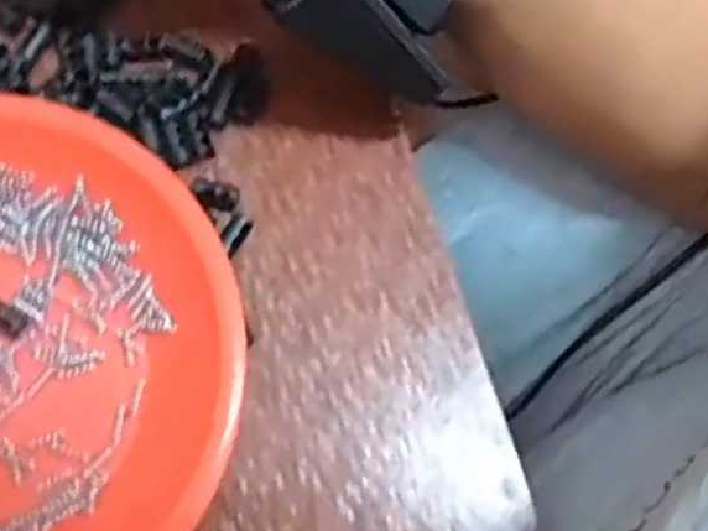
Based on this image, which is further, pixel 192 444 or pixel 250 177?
pixel 250 177

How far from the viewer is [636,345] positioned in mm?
398

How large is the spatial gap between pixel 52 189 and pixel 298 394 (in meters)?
0.121

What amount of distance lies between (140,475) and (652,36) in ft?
0.764

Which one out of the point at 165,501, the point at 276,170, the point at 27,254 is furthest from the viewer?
the point at 276,170

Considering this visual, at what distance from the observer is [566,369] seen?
401 millimetres

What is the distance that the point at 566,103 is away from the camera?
335 mm

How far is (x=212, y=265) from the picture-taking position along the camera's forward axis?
30.3 cm

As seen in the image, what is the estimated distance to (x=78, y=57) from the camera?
0.342 meters

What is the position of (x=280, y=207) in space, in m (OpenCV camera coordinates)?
(-0.029, -0.023, 0.341)

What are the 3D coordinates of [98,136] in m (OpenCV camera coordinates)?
(-0.094, -0.047, 0.310)

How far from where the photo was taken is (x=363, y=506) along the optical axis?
311 millimetres

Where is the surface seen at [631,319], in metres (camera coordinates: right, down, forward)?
(0.122, 0.024, 0.397)

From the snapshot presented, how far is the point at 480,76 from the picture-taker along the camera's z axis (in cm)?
35.1

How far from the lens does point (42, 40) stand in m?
0.342

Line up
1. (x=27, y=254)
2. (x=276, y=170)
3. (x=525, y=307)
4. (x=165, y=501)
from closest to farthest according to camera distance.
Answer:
(x=165, y=501) < (x=27, y=254) < (x=276, y=170) < (x=525, y=307)

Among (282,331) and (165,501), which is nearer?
(165,501)

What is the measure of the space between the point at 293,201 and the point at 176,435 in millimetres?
104

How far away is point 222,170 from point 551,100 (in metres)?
0.128

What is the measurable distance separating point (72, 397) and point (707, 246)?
26.9 centimetres

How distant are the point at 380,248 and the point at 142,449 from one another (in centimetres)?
11.9

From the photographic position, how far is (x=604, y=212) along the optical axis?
0.383 metres
